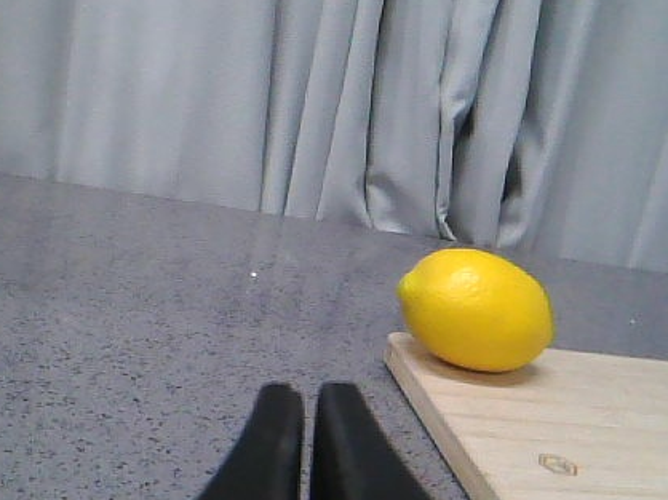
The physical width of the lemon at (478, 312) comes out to 7.8 centimetres.
